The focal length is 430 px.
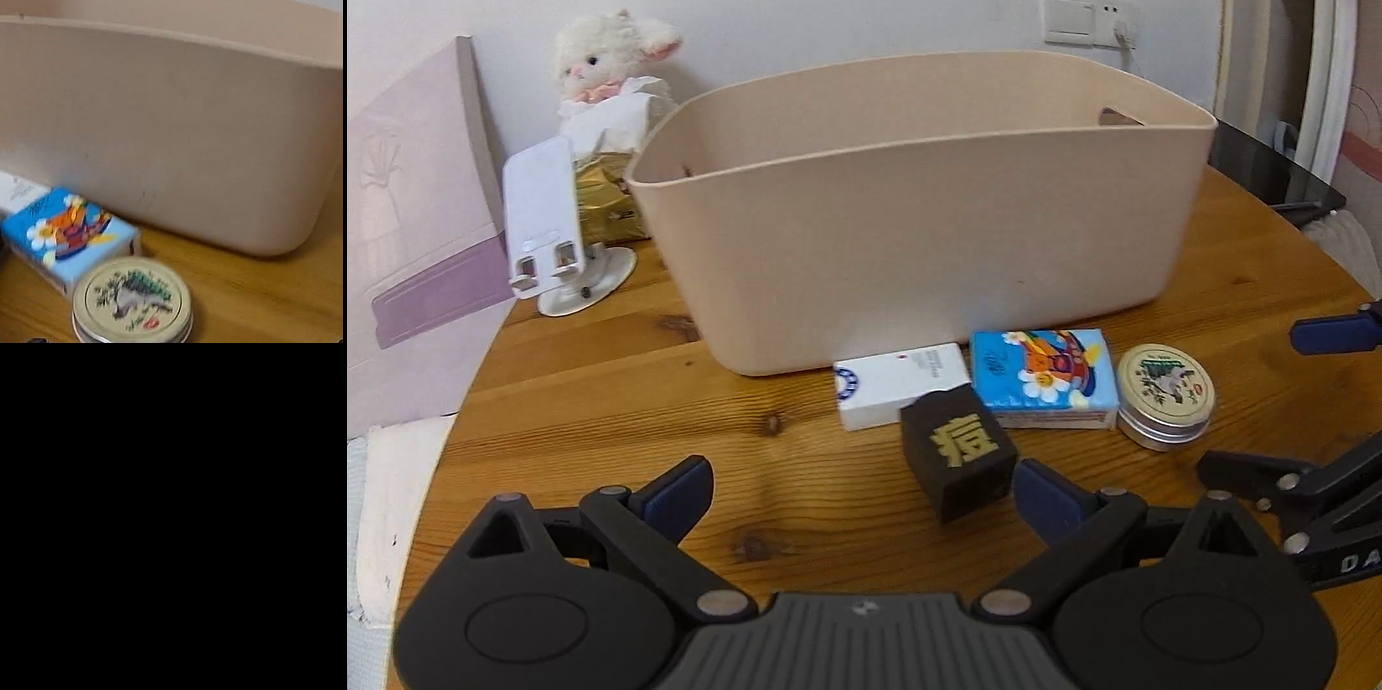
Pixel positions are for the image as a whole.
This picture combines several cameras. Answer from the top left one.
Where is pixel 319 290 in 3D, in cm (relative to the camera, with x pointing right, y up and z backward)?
(8.1, -6.4, -22.2)

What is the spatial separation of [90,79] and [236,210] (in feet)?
0.315

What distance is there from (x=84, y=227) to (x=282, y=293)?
0.360ft

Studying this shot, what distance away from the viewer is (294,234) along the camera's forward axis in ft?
0.733

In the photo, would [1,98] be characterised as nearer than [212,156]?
No

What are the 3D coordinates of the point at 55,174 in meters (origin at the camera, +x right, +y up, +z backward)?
(-0.069, 0.000, -0.253)

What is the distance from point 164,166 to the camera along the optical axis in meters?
0.217

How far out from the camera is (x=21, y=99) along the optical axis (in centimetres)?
23.1

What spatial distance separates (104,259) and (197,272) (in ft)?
0.178

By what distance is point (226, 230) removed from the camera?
22.6 centimetres

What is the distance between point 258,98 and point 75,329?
12.6 centimetres

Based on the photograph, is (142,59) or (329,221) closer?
(142,59)

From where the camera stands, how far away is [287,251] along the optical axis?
231 mm

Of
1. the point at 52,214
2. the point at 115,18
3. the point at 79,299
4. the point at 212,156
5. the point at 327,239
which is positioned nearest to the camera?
the point at 79,299

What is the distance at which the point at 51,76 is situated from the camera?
0.212m

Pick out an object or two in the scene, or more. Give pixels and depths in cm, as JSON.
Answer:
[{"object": "tin", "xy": [134, 309], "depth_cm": 17.8}]

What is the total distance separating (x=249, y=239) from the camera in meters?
0.224

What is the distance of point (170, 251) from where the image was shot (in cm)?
24.2
